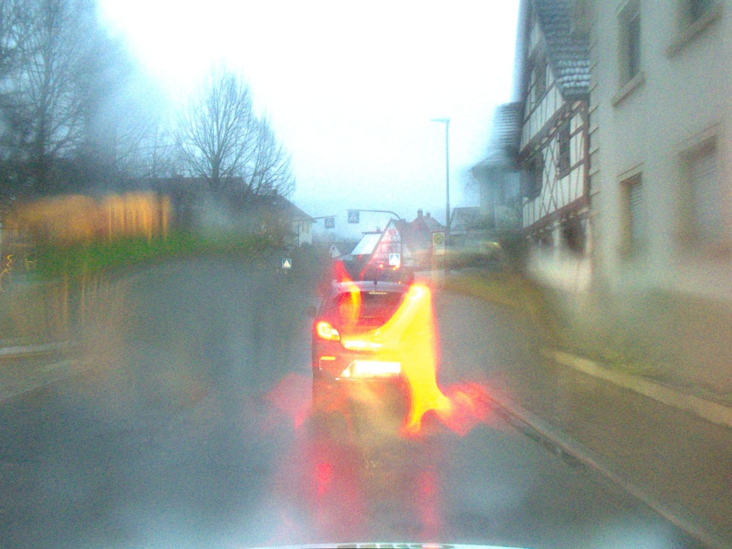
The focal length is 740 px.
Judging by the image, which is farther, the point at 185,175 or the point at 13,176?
the point at 185,175

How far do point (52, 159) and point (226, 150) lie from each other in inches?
651

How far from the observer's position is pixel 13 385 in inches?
385

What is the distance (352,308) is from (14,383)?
5.00 metres

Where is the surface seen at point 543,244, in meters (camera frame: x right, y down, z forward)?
(4.90, -0.81, 20.49)

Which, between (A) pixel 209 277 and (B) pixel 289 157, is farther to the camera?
(A) pixel 209 277

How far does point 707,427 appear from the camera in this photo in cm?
772

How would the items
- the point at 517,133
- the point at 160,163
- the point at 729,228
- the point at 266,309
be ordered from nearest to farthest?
the point at 729,228
the point at 517,133
the point at 160,163
the point at 266,309

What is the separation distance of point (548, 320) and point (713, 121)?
30.5 ft

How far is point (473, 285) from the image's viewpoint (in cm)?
3683

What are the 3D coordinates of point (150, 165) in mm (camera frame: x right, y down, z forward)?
(-6916, -3329, 23592)

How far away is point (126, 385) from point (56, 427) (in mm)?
2588

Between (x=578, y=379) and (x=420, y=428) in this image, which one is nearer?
(x=420, y=428)

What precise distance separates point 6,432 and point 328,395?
332cm

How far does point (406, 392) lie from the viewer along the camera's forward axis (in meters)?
8.50

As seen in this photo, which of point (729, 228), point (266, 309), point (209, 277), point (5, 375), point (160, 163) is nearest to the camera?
point (729, 228)

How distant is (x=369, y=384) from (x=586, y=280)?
28.4 ft

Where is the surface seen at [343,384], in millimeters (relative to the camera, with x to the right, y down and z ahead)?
(-258, 1208, 8488)

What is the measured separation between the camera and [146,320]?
19576 mm

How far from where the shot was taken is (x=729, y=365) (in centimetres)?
836

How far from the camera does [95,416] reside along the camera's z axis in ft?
26.0

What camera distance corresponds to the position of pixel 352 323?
8.64 m

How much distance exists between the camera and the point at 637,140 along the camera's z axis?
11.7m
